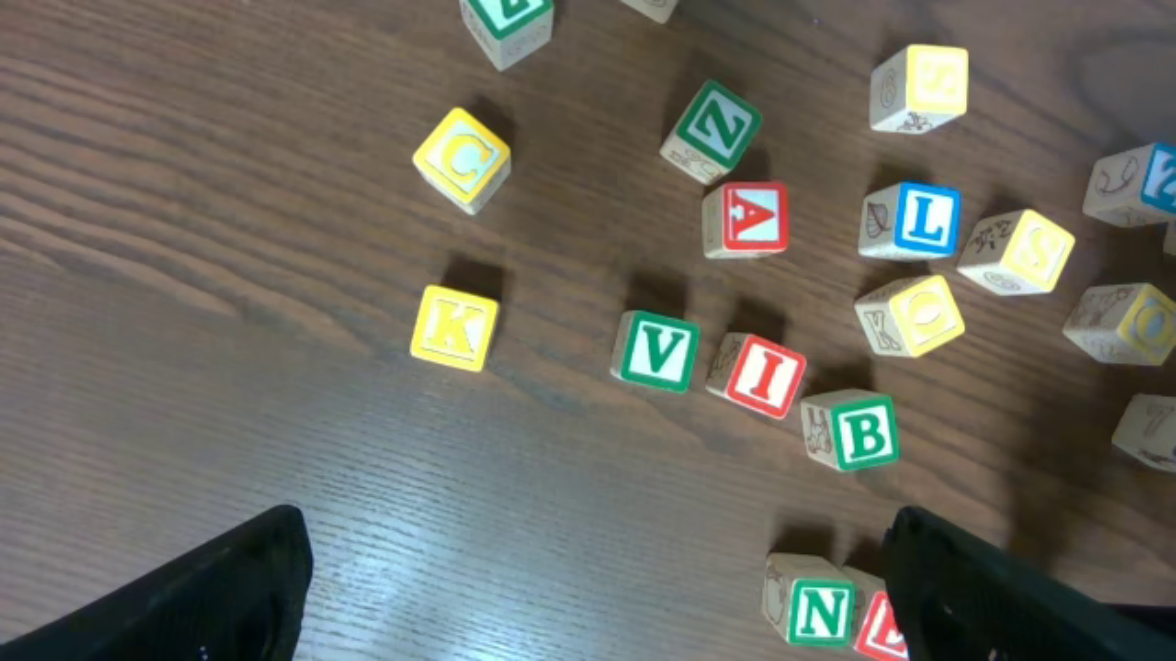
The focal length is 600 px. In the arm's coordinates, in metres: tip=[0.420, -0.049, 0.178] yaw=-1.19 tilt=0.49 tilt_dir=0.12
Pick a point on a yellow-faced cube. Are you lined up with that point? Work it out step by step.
Yellow-faced cube: at (463, 155)
Spot straight below the gripper: (534, 411)
Offset right in the image ≈ -0.032 m
Offset up in the image ≈ 0.109 m
Image right, in the arm's axes = (cos(yaw), sin(yaw)) = (cos(-1.19), sin(-1.19)) = (0.372, -0.928)
Image up, in the arm's axes = (-sin(yaw), cos(yaw)) = (0.928, 0.372)
Move = offset right × image right + offset up × image up = -0.032 × (0.372, -0.928) + 0.109 × (0.928, 0.372) = (0.089, 0.070) m
Goal = tip + move = (0.420, -0.049) + (0.089, 0.070) = (0.509, 0.021) m
Length of the move = √(0.089² + 0.070²) = 0.113 m
Lined up (within 0.02 m)? 0.113 ≥ 0.02, so no
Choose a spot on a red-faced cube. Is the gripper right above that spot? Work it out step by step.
Red-faced cube: at (745, 208)
Spot straight below the gripper: (534, 411)
Offset right in the image ≈ 0.087 m
Offset up in the image ≈ 0.091 m
Image right, in the arm's axes = (cos(yaw), sin(yaw)) = (cos(-1.19), sin(-1.19)) = (0.372, -0.928)
Image up, in the arm's axes = (-sin(yaw), cos(yaw)) = (0.928, 0.372)
Move = offset right × image right + offset up × image up = 0.087 × (0.372, -0.928) + 0.091 × (0.928, 0.372) = (0.117, -0.047) m
Goal = tip + move = (0.420, -0.049) + (0.117, -0.047) = (0.537, -0.096) m
Length of the move = √(0.117² + (-0.047)²) = 0.126 m
Lined up (within 0.02 m)? 0.126 ≥ 0.02, so no
